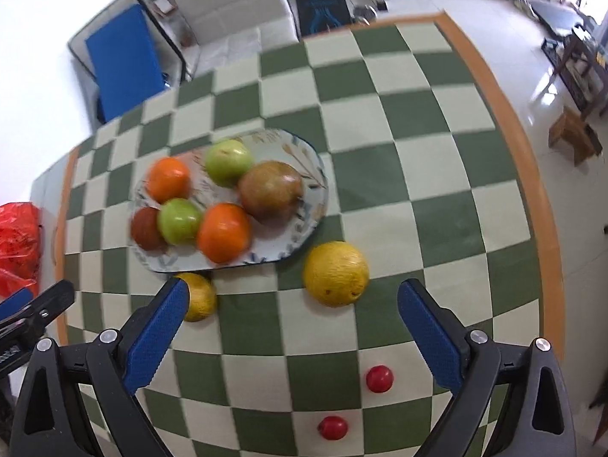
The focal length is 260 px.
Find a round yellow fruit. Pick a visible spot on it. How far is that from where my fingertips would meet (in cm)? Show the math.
Where the fingertips would meet: pixel (294, 278), depth ≈ 12.9 cm
Round yellow fruit: pixel (335, 269), depth ≈ 21.3 cm
Forward = object depth − fingertip depth = 21.3 − 12.9 = 8.4 cm
Right of the fingertips ≈ 3.5 cm
Down from the fingertips ≈ 1.7 cm
Total distance = √(forward² + right² + down²) = √(8.4² + 3.5² + 1.7²) = 9.3 cm
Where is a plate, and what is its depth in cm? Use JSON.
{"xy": [273, 244], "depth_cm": 27.8}
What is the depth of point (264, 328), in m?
0.27
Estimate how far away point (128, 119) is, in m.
0.43
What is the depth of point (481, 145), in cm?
25.8
